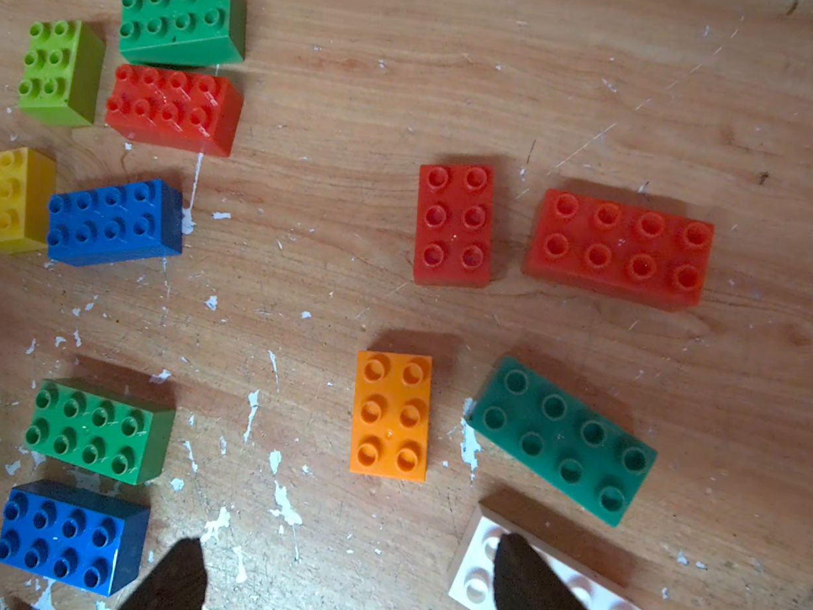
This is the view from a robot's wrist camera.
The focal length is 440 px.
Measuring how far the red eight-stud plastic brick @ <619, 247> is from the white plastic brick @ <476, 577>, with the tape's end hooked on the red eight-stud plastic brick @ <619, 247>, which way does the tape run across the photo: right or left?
Left
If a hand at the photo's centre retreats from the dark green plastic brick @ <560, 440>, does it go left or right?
Left
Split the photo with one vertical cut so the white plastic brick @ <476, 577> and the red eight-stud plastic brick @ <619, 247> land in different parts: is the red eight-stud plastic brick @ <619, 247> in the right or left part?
Right
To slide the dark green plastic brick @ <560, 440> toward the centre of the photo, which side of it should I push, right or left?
Right
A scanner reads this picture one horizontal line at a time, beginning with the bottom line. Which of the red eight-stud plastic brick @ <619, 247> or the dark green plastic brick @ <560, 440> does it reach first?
The dark green plastic brick
